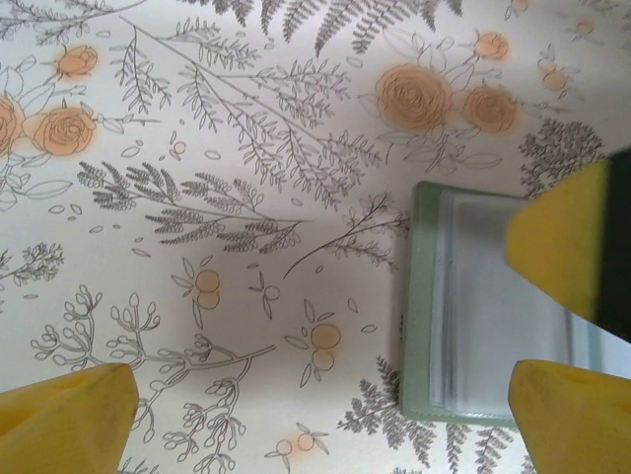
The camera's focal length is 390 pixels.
- How far does the hand have to reach forward to get level with the grey-green folding wallet? Reply in plain English.
- Measured along the approach axis, the fingertips are short of the grey-green folding wallet by 0.070 m.
- Left of the end effector or right of it, where's the grey-green folding wallet? Reply in plain English.
- Compared with the jaws, the grey-green folding wallet is off to the right.
